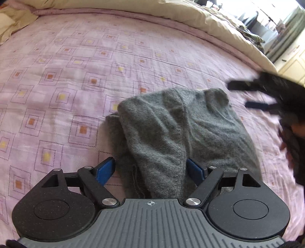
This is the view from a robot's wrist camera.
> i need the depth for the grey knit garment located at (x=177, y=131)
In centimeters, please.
16.4 centimeters
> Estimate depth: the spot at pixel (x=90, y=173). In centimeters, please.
8.9 centimeters
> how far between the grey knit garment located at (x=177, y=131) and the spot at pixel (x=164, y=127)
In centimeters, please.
1.6 centimeters
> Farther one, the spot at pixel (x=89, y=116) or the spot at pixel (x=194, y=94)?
the spot at pixel (x=194, y=94)
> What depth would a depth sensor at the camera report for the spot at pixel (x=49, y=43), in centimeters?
21.9 centimeters
